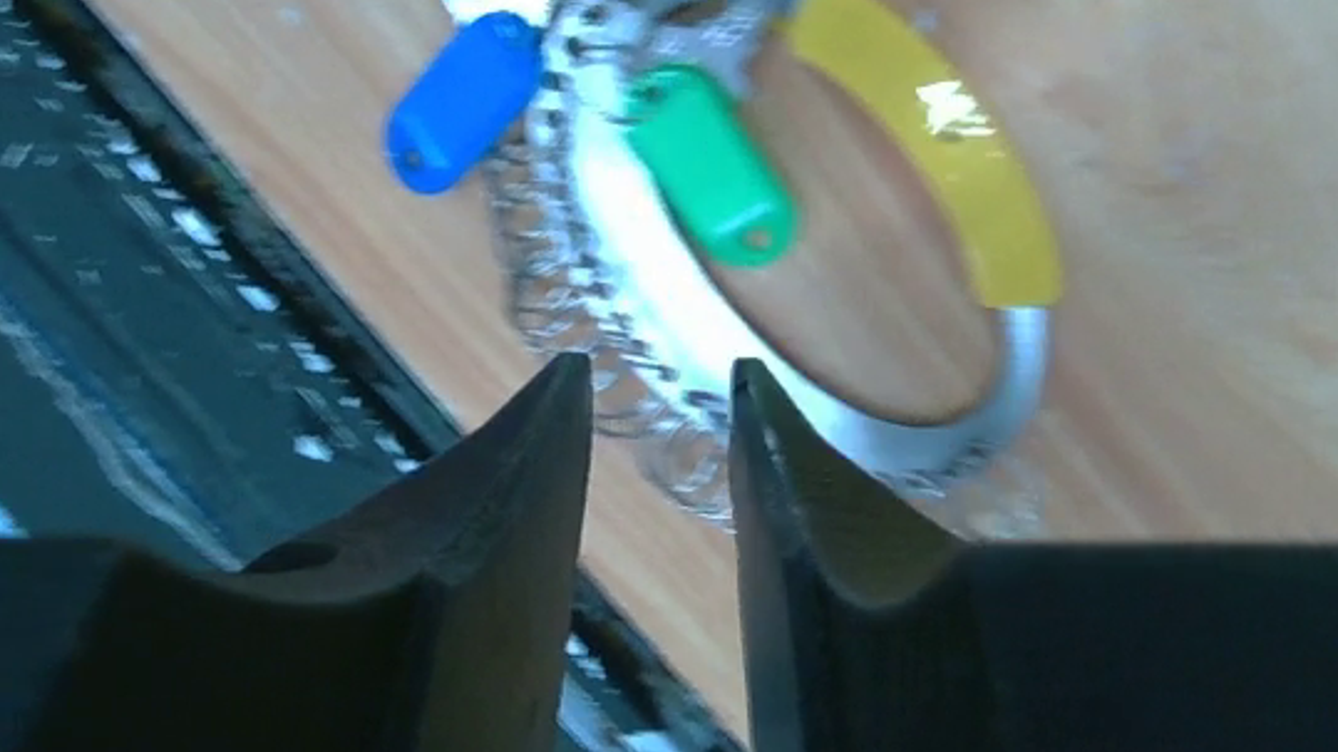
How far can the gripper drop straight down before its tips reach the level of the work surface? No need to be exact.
3 in

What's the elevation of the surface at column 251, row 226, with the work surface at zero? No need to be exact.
0 in

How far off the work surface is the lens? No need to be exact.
8 in

